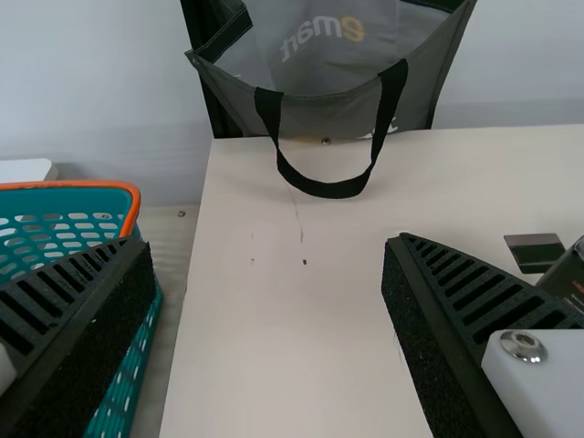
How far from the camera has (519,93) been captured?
0.701m

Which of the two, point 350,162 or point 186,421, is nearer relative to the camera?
point 186,421

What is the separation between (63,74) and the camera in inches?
24.75

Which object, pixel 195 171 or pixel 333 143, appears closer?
pixel 333 143

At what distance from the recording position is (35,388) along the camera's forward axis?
62 mm

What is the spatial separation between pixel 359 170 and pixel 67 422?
446mm

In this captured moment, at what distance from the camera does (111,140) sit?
73.6 centimetres

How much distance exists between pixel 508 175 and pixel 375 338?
300mm

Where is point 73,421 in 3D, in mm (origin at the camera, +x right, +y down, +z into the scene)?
(-46, 43, 74)

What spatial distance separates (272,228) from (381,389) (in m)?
0.206

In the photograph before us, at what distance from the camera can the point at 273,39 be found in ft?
1.667

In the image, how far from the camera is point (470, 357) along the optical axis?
71 millimetres

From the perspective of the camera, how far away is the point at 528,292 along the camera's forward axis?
82 millimetres

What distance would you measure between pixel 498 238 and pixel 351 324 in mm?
204

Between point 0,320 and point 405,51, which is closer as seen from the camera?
point 0,320

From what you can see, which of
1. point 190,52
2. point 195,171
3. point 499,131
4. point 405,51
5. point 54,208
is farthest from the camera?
point 195,171

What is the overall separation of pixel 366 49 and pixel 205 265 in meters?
0.407

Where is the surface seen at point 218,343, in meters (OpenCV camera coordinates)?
(-0.070, 0.125, 0.340)

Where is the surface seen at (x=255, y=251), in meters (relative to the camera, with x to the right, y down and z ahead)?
(-0.041, 0.043, 0.406)

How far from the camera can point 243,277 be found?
38.4cm

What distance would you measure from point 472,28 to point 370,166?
16.70 inches

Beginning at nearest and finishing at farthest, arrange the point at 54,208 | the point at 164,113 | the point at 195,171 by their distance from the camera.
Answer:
the point at 54,208, the point at 164,113, the point at 195,171

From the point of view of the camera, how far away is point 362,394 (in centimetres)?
30.6
